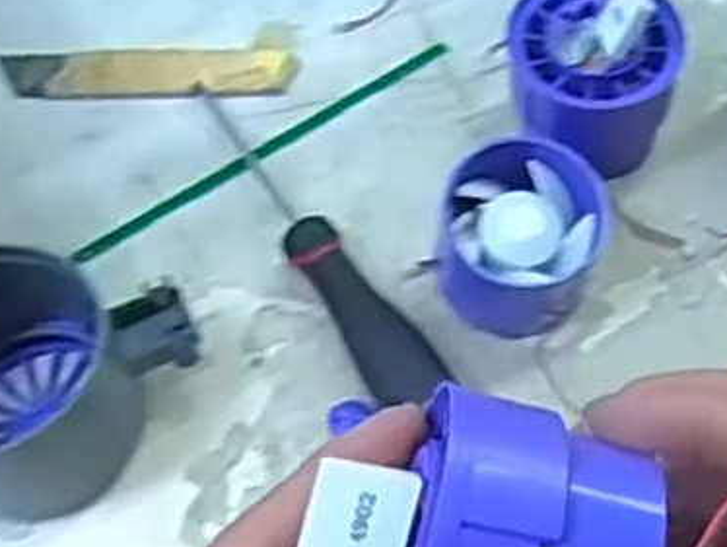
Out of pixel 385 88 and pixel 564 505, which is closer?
pixel 564 505

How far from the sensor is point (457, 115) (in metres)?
0.408

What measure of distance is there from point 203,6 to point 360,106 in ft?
0.252

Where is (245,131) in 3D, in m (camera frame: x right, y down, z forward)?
(-0.038, -0.048, 0.404)

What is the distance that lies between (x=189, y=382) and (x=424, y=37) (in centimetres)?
15.2

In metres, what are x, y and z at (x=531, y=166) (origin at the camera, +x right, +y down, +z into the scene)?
(0.051, -0.033, 0.352)

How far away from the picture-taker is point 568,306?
35.3 centimetres

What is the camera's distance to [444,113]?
0.408 meters

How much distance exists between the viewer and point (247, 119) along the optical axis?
40.7 centimetres

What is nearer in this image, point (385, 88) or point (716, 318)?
point (716, 318)

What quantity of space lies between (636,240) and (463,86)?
3.39 inches

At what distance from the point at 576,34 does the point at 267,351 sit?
0.450ft

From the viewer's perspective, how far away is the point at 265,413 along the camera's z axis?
0.357 m

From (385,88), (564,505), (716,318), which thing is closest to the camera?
(564,505)

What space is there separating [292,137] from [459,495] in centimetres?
20.7

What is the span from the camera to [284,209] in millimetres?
389

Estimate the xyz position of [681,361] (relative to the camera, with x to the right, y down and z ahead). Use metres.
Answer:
(0.097, 0.027, 0.351)

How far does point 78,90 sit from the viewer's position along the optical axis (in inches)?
16.60

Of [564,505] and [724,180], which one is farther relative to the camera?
[724,180]

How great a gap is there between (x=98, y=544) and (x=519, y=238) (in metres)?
0.144

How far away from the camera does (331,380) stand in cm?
36.0

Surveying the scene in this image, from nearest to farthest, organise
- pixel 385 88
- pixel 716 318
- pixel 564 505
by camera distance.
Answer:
pixel 564 505 < pixel 716 318 < pixel 385 88

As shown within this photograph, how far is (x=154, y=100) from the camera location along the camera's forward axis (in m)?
0.417
